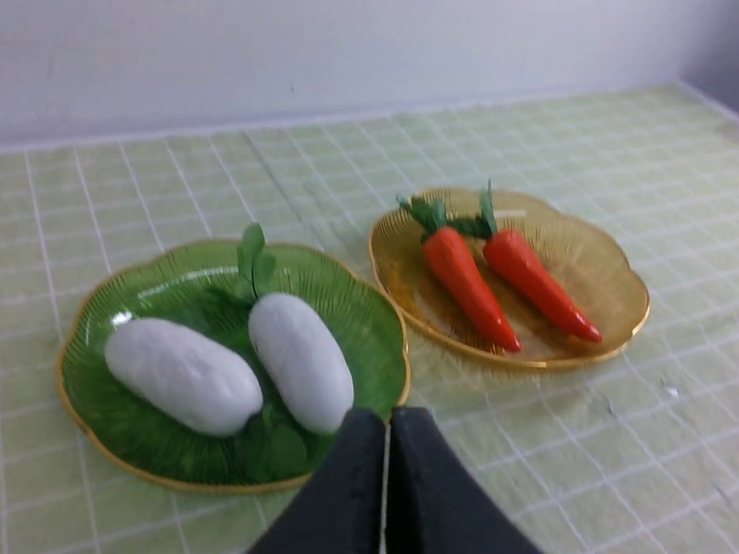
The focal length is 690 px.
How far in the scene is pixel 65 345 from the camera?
0.486m

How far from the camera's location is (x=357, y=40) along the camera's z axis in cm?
84.5

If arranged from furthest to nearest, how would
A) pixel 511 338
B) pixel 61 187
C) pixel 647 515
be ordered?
pixel 61 187 > pixel 511 338 > pixel 647 515

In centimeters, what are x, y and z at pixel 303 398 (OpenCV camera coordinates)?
(-4.5, 8.2, 47.0)

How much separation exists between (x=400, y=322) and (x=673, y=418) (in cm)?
23.0

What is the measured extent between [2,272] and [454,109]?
595 millimetres

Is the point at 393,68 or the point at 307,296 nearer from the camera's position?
the point at 307,296

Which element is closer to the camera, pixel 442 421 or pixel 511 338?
pixel 442 421

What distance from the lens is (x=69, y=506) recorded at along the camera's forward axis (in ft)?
1.420

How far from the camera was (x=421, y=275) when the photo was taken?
64.5cm

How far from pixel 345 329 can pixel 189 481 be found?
0.178 m

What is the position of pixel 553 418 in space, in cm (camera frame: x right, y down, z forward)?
(14.2, 11.0, 53.6)

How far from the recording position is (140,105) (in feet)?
2.575

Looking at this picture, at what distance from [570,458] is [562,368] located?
0.075m

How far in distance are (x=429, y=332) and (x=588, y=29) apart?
2.059 ft

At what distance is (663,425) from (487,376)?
0.141 meters

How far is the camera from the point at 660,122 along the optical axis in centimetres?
99.4

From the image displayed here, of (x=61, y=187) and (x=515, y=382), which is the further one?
(x=61, y=187)

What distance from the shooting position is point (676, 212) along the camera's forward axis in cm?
80.6

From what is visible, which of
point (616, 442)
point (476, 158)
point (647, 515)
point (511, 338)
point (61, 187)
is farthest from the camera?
point (476, 158)

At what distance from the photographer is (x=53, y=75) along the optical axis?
72.8 centimetres

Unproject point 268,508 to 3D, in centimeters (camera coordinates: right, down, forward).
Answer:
(-6.5, 14.8, 44.3)

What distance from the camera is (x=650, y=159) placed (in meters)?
0.902
